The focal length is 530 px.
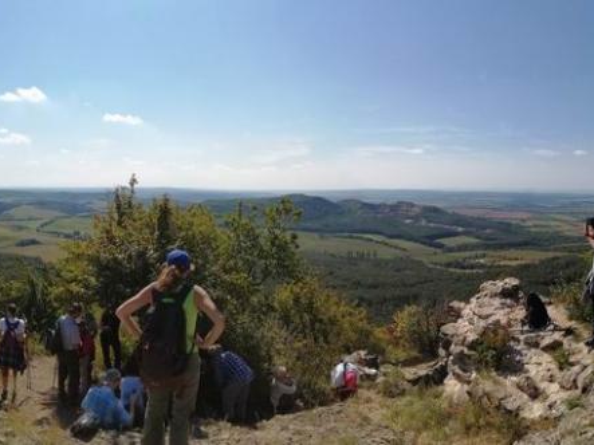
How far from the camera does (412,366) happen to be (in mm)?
16066

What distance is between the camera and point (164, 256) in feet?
39.4

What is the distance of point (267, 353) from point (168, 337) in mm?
6753

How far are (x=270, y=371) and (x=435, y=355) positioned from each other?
747cm

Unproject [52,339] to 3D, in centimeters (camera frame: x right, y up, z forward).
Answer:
(-450, -216, 956)

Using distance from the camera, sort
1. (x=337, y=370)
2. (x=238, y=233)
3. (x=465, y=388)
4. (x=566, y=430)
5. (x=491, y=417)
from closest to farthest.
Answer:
(x=566, y=430) < (x=491, y=417) < (x=465, y=388) < (x=337, y=370) < (x=238, y=233)

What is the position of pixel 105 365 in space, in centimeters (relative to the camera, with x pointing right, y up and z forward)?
(-420, -312, 1142)

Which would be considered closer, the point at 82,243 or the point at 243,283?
the point at 82,243

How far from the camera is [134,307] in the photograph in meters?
5.17

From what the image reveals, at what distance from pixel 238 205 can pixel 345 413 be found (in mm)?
26209

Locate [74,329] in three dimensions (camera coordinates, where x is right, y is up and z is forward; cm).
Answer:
(-407, -195, 951)

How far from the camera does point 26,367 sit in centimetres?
1047

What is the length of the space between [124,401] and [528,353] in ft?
25.5

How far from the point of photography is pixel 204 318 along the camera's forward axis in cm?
1107

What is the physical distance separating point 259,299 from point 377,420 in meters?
15.9

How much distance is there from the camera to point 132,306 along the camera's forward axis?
517cm

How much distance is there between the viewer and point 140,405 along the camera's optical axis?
838 centimetres

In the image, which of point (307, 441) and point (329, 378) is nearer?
point (307, 441)

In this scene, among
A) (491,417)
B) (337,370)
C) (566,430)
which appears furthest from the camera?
(337,370)

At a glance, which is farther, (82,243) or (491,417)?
(82,243)

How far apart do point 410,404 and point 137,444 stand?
5.53 m

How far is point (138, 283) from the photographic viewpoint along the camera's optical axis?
11.6m

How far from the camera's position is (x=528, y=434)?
7627 mm
